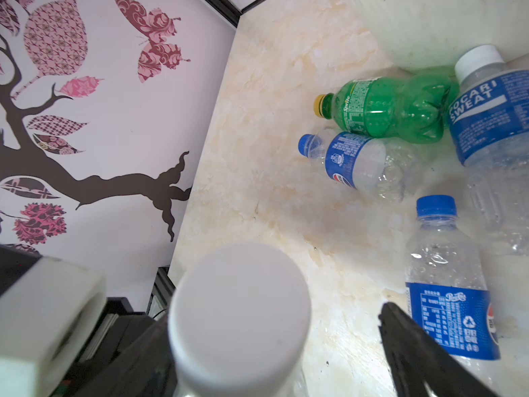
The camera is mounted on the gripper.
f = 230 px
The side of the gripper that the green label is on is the right.
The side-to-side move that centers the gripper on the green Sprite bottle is 0.101 meters to the right.
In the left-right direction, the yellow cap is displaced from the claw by 0.059 meters to the right.
